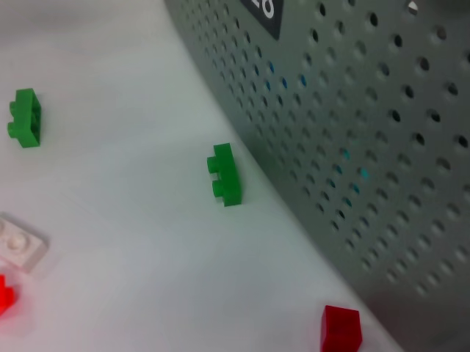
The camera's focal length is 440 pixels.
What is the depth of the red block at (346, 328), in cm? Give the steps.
Physical size ≈ 1.7 cm
Endpoints: (321, 328), (361, 328)
Apparent size = 361 - 321 = 40 px
Distance from the camera = focal length * physical size / apparent size = 440 * 1.7 / 40 = 18.7 cm
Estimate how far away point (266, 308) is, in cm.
21.0
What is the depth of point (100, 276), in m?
0.214
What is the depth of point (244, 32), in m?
0.188
